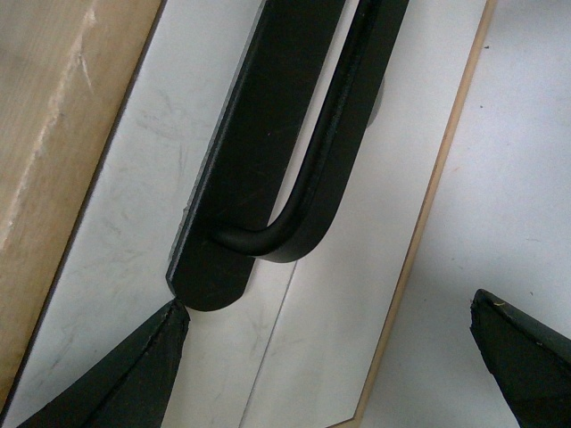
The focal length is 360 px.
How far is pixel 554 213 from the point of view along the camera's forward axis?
0.613ft

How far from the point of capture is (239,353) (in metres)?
0.12

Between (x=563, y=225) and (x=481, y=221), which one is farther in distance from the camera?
(x=481, y=221)

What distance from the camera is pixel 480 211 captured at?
0.21 meters

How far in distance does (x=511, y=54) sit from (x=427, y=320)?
0.578ft

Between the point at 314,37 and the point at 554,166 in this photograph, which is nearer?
the point at 314,37

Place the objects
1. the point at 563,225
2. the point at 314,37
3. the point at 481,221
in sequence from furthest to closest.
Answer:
the point at 481,221 → the point at 563,225 → the point at 314,37

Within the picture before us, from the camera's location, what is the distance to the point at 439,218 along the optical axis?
0.23 m

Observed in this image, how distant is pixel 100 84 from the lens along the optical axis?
72 mm

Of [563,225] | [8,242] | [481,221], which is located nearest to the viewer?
[8,242]

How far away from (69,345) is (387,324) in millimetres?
181

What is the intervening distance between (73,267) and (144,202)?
2.1 centimetres

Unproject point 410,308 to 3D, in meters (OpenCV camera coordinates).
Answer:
(0.078, 0.055, 0.220)

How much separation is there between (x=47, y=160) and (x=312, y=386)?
0.14 m

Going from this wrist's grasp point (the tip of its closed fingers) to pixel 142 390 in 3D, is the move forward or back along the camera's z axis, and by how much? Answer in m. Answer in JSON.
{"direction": "back", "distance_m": 0.021}

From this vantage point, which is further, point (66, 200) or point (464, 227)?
point (464, 227)

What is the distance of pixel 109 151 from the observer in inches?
3.01

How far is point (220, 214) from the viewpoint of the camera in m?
0.10

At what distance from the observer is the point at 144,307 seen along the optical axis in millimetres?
91

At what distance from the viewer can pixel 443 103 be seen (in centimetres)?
21.7

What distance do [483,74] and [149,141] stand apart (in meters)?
0.23

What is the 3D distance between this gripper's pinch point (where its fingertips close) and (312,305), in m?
0.05

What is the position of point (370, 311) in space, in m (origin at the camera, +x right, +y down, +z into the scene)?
(0.047, 0.051, 0.196)

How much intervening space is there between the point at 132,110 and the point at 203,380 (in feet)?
0.27

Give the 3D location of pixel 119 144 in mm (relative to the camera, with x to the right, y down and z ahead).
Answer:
(-36, -17, 78)

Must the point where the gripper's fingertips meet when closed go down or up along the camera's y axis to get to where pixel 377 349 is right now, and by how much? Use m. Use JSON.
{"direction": "down", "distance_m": 0.057}

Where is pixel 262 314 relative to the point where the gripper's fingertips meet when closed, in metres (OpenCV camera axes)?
(-0.017, 0.012, 0.025)
